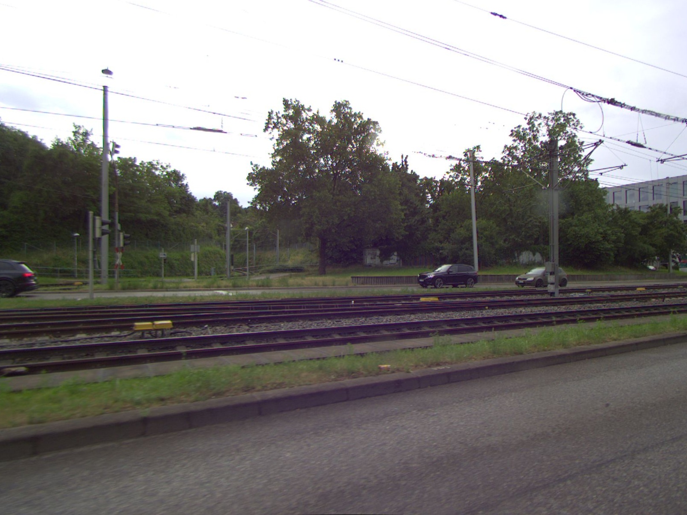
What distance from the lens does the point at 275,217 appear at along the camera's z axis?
3981cm

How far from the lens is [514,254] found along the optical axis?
4542 centimetres

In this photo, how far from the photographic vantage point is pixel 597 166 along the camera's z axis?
64.5 feet

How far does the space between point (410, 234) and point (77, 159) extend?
36.8 metres

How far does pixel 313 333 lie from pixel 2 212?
45.0m

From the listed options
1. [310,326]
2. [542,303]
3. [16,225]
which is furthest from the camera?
[16,225]

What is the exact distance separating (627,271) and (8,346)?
51840 mm

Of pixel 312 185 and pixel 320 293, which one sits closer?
pixel 320 293

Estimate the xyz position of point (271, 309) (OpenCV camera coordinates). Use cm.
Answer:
(-222, 154, 1310)

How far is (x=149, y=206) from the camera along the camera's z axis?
55381 millimetres

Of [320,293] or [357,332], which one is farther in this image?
[320,293]

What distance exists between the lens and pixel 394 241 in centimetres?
4555

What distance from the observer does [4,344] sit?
7873 millimetres

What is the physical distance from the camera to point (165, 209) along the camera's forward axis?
5941 cm

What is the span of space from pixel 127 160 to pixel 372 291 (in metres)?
44.6

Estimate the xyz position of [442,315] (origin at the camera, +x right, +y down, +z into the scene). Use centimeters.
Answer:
(297, 166, 1253)

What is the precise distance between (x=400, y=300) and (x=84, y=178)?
141 ft

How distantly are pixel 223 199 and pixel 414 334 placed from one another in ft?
107

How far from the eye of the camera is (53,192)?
43.0 m

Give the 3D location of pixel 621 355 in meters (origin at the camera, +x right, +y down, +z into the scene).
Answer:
(4.60, 1.55, 6.89)

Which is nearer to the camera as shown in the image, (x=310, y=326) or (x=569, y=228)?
(x=310, y=326)

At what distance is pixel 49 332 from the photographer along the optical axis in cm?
903

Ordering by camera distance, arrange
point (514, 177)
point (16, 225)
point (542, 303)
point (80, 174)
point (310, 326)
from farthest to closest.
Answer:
point (514, 177)
point (80, 174)
point (16, 225)
point (542, 303)
point (310, 326)
